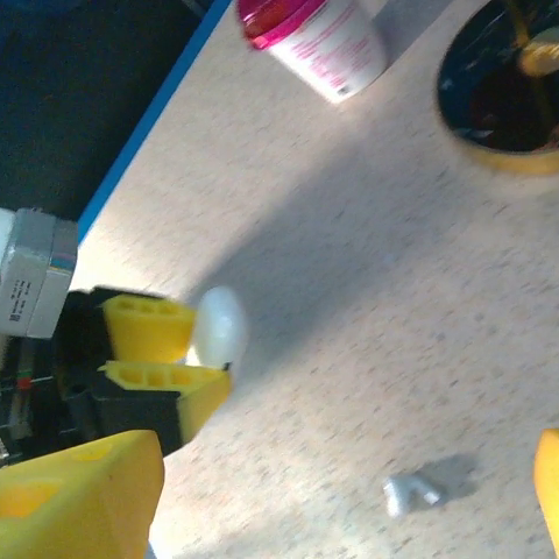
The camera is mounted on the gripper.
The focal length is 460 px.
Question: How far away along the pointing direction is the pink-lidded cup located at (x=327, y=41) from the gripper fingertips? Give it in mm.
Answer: Approx. 325 millimetres

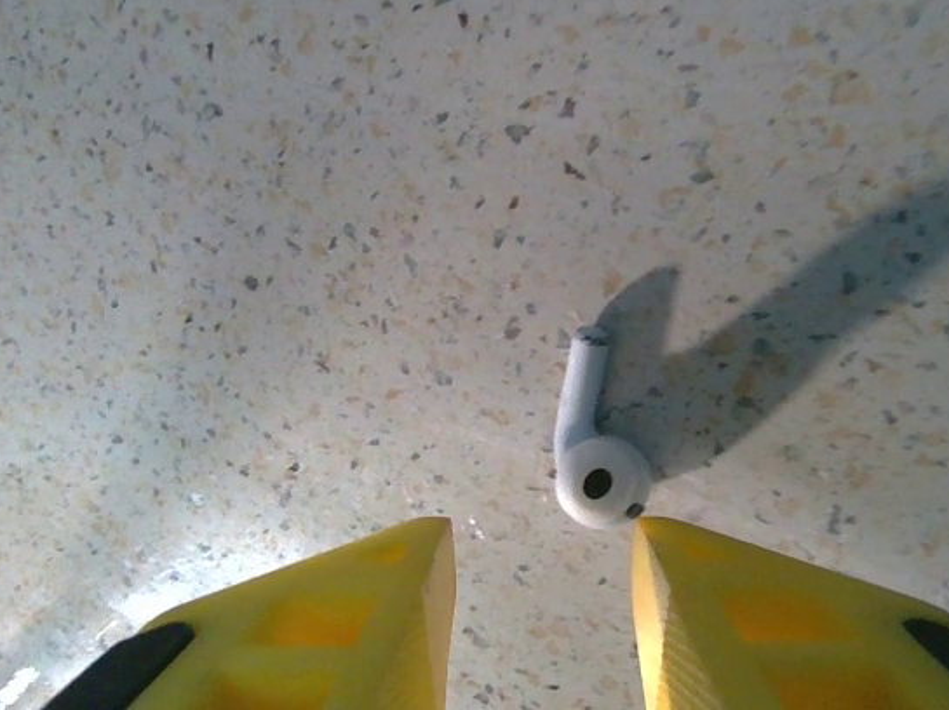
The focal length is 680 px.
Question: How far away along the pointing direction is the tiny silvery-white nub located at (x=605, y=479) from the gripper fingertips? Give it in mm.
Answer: Approx. 23 millimetres

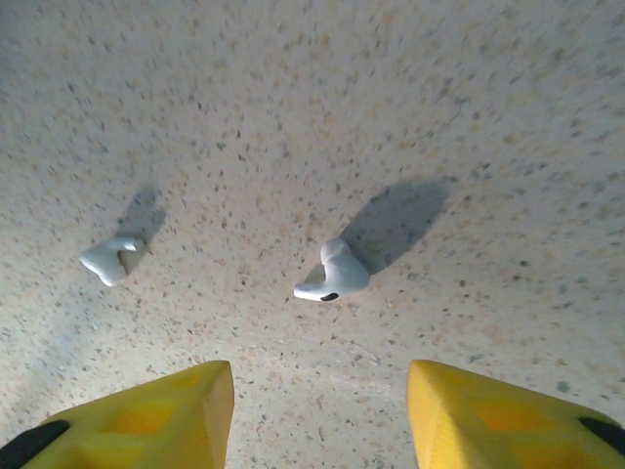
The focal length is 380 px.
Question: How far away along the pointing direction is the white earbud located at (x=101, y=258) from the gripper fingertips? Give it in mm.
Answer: Approx. 94 millimetres

